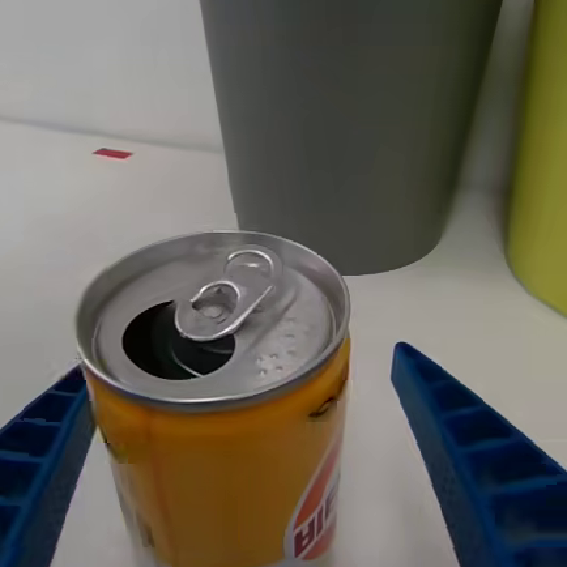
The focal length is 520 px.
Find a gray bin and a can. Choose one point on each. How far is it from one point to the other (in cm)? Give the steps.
Gray bin: at (350, 50), depth ≈ 25.8 cm
Can: at (222, 414), depth ≈ 7.6 cm
Offset across the image ≈ 12.6 cm
Depth offset = 25.8 - 7.6 = 18.2 cm
Straight-line distance = √(offset across the image² + depth offset²) = √(12.6² + 18.2²) = 22.1 cm
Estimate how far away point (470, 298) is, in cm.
30.9
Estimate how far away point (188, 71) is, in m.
0.522
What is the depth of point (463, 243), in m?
0.366
